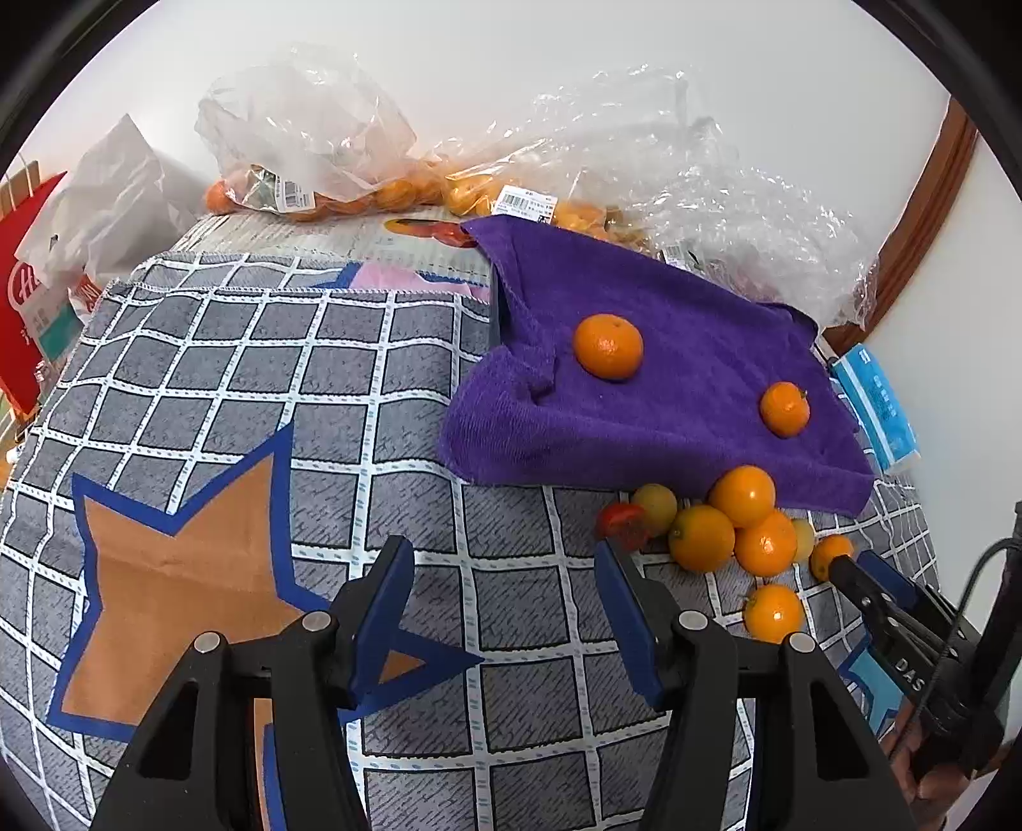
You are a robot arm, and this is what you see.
width of the larger orange located at x=608, y=344: 4.2 cm
closer to viewer the purple towel vs the larger orange located at x=608, y=344: The purple towel
line length the purple towel located at x=527, y=419 to the larger orange located at x=608, y=344: 8.7 cm
